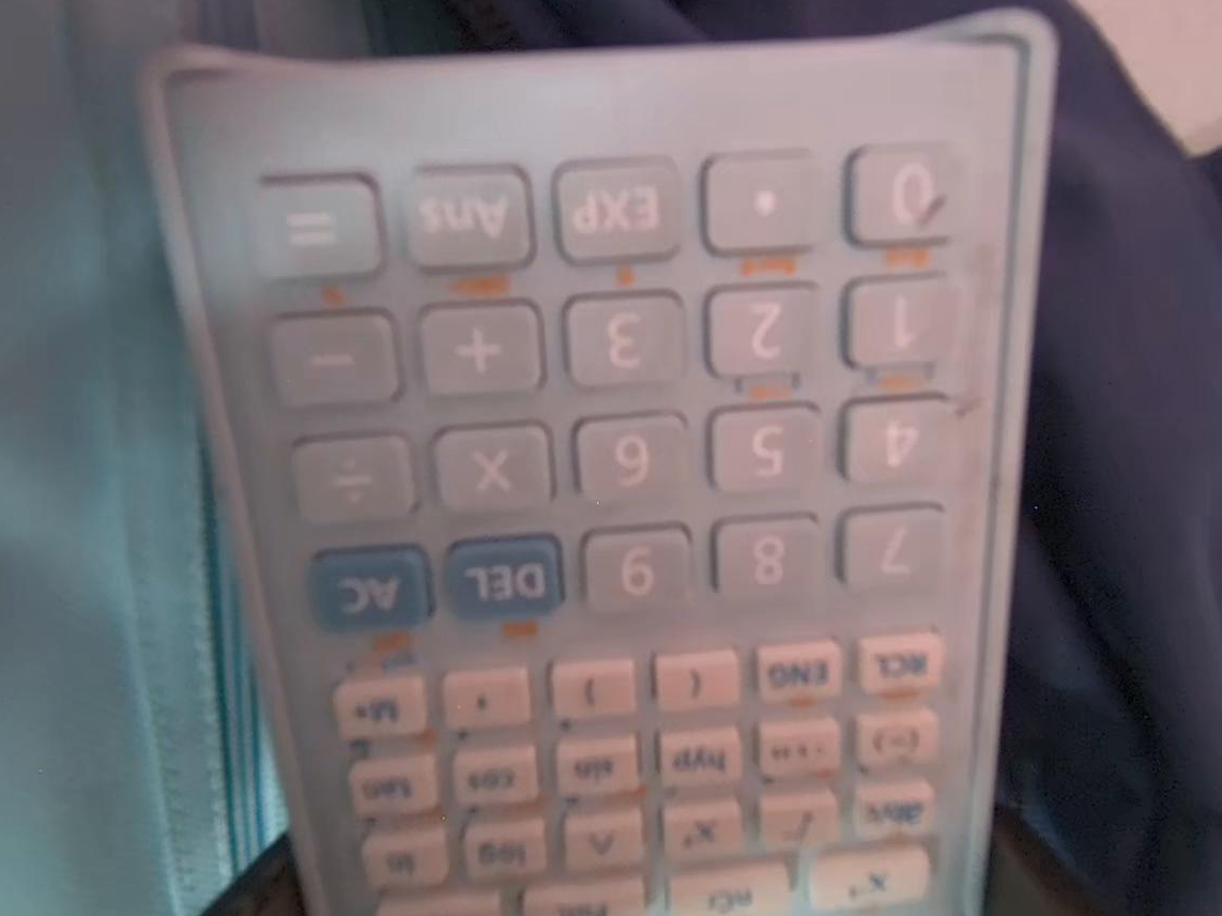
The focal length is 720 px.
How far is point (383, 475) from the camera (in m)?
0.07
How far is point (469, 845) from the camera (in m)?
0.07
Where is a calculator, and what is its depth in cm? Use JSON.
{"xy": [616, 462], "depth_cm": 6.7}
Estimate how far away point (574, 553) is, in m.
0.07
